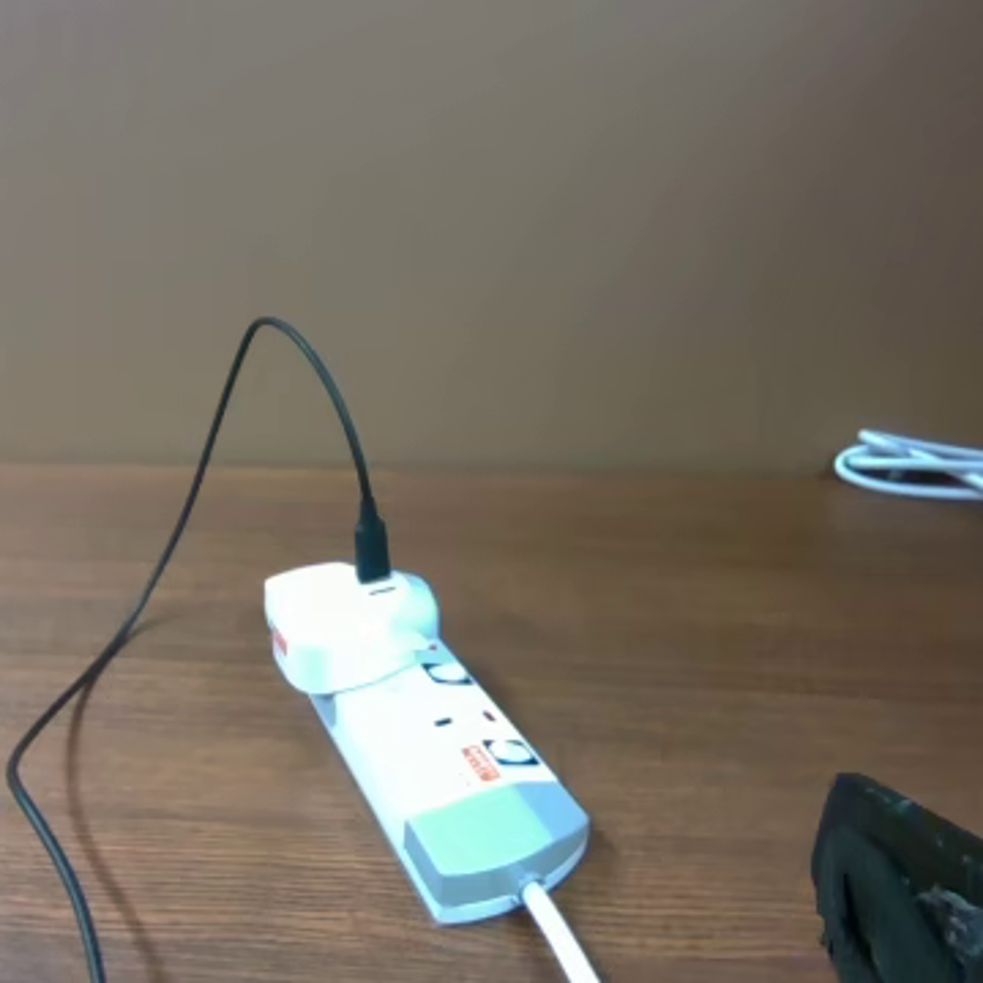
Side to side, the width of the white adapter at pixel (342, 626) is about 6.3 cm.
